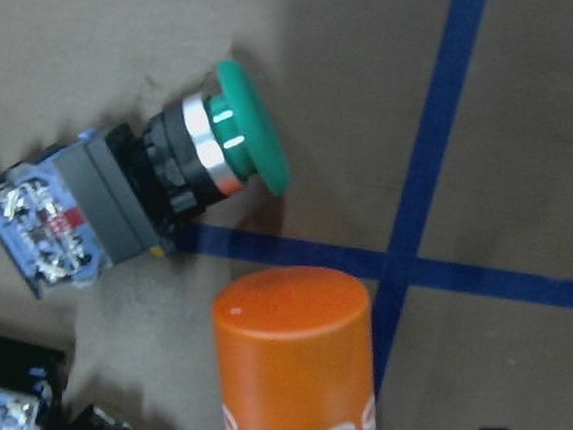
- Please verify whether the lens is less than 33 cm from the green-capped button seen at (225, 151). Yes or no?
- yes
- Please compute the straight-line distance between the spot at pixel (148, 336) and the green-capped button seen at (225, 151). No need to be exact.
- 9 cm
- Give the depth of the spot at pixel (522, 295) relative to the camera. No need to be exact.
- 20 cm
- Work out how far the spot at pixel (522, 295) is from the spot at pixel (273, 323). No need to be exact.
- 10 cm
